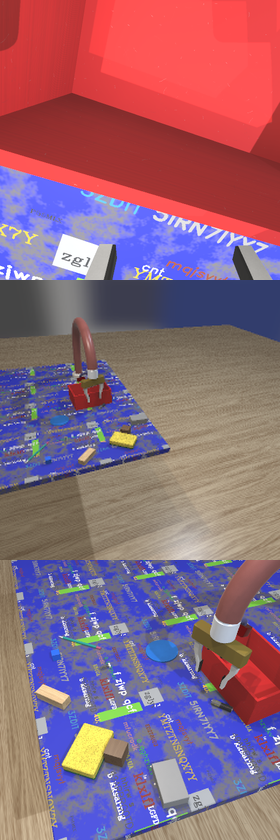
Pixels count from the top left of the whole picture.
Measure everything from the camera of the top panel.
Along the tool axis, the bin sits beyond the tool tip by 62 mm.
